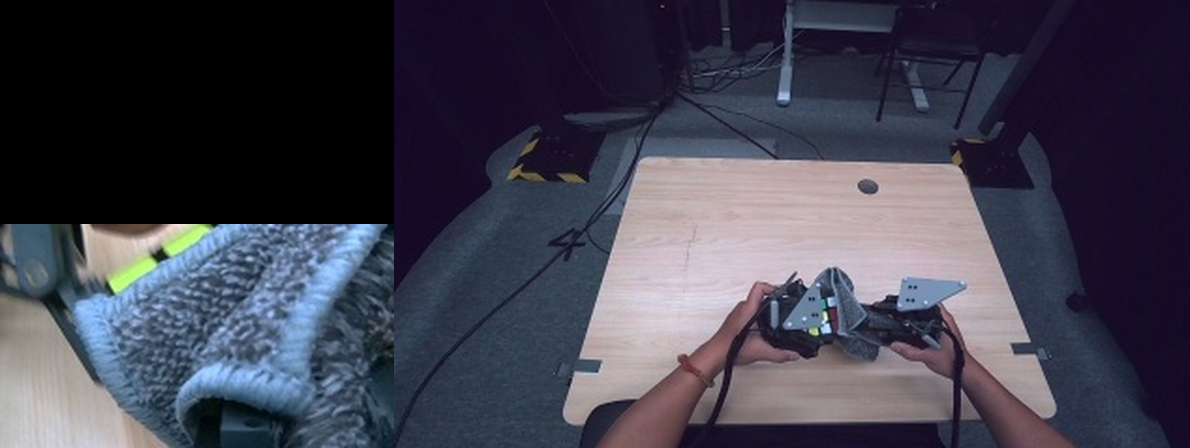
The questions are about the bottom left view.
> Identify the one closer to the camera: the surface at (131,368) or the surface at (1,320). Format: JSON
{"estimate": "surface at (131,368)"}
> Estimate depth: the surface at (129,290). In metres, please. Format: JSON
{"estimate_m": 0.098}
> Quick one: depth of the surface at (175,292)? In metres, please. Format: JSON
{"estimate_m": 0.095}
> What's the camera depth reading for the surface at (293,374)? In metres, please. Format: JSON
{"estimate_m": 0.080}
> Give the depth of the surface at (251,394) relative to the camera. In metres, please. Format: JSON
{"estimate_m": 0.079}
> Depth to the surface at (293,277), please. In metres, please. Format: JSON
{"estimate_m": 0.087}
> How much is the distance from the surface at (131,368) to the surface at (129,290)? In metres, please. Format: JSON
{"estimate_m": 0.016}
